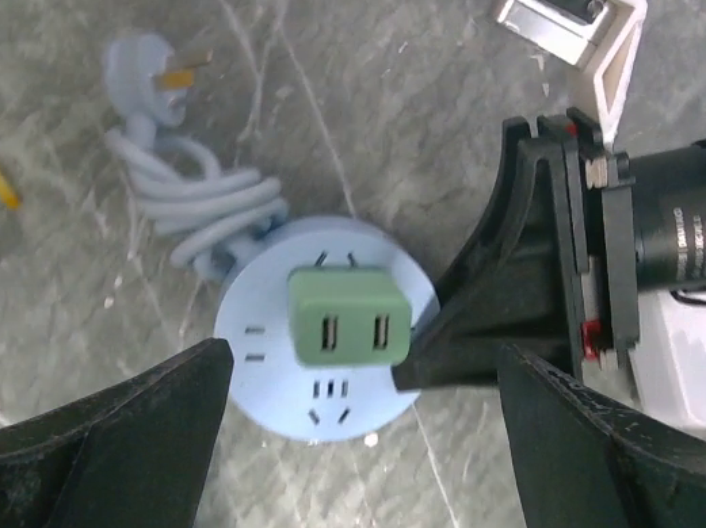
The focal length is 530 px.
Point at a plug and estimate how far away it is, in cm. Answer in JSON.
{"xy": [348, 310], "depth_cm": 17.9}
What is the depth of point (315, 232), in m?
0.214
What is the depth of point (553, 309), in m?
0.213
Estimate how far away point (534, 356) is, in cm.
13.1
